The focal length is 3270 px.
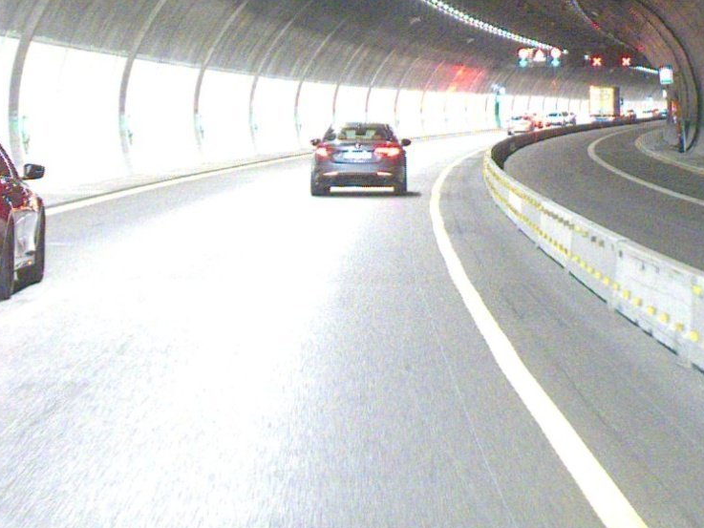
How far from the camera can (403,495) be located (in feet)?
43.5

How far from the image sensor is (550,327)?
79.1 feet

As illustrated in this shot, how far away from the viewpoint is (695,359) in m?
20.6

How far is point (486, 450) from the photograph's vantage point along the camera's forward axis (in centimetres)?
1503

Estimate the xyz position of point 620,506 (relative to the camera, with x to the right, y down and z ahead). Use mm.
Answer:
(1054, 946, 12877)

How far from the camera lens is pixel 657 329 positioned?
2355cm

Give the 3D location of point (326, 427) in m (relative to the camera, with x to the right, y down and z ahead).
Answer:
(-0.13, 0.80, 16.12)

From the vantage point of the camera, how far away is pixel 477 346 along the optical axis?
21833 millimetres

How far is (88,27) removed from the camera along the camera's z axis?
67938 mm

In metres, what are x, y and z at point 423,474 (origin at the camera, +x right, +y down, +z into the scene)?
(0.31, 0.89, 14.09)

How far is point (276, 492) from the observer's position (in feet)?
43.7

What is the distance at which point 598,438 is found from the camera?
1561cm
